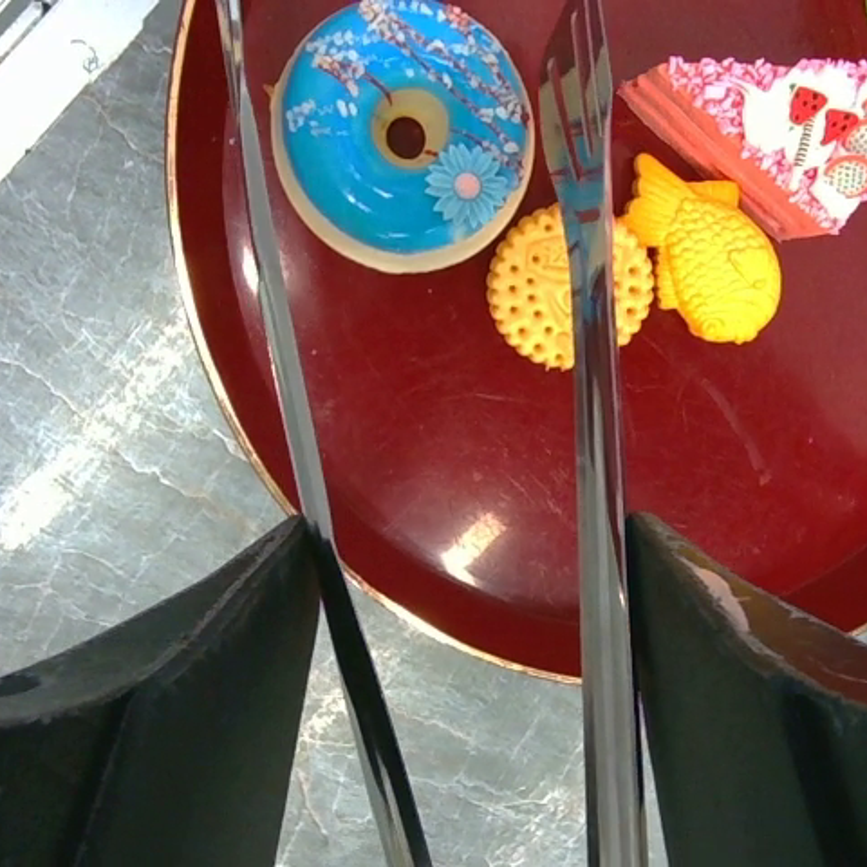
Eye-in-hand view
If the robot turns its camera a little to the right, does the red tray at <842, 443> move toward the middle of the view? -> Yes
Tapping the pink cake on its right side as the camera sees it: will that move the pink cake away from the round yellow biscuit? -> No
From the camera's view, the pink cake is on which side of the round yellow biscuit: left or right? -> Right
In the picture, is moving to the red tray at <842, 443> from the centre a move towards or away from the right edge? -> Towards
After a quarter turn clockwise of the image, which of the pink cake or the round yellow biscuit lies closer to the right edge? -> The pink cake
